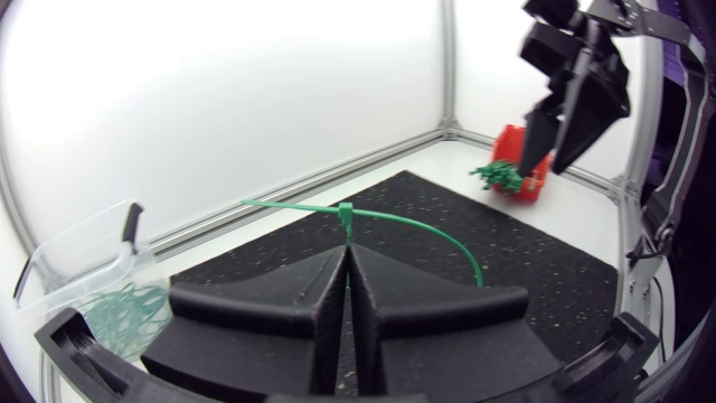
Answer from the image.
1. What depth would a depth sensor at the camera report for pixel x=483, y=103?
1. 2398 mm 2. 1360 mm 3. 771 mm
3. 771 mm
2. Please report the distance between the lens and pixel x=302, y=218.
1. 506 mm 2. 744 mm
1. 506 mm
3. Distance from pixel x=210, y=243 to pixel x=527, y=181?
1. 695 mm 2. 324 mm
1. 695 mm
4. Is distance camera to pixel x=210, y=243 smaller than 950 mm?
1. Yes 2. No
1. Yes
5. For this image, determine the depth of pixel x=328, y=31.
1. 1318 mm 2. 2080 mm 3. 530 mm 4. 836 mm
3. 530 mm
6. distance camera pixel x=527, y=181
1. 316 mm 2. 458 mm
2. 458 mm
